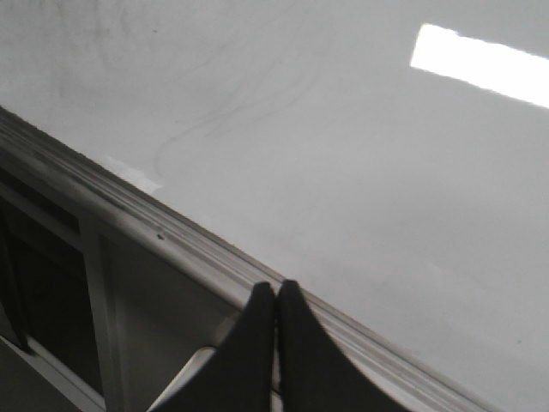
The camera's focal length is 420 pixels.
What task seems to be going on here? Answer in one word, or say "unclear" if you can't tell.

Unclear

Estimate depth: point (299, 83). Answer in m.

I'd say 0.181 m.

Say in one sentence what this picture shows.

A dark gripper points toward the edge of a smooth, pale surface that has nothing on it.

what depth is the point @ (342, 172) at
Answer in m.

About 0.168 m.

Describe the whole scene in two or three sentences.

A pale, slightly smudged flat surface fills most of the view, with a bright white patch at the upper right. A grey metal-looking edge runs diagonally along it, with a darker frame-like structure below at the lower left. Two dark, pointed gripper fingers come up from the bottom, close together and holding nothing that can be seen.

